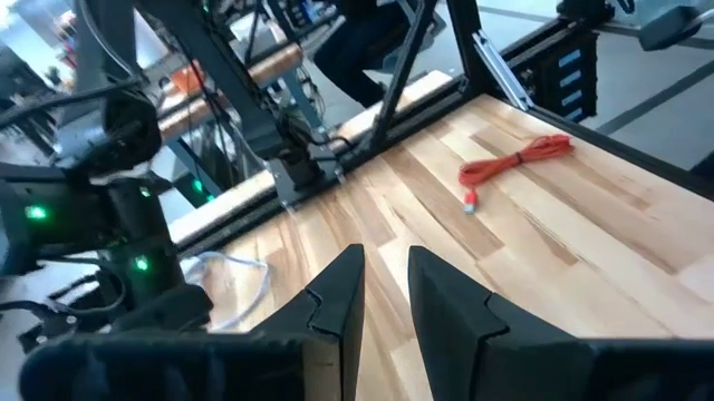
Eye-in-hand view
(1) What margin of depth does point (x=438, y=251) have over point (x=193, y=320)? No need to be exact. Reply in plain English.
Solution: About 0.20 meters.
(2) Looking at this photo, what's the depth of point (x=530, y=144)? No need to be exact. Reply in plain English.
Solution: Maybe 0.50 meters.
(3) Give the depth of point (x=497, y=39) relative to the camera. No need to be exact. Reply in plain English.
Solution: Looks like 2.52 meters.
